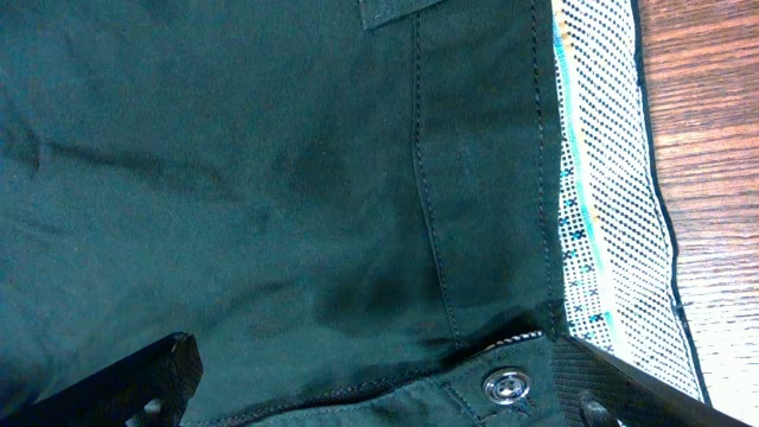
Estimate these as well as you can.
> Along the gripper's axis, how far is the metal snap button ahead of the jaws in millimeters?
24
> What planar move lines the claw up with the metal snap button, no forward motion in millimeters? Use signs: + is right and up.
46, -37
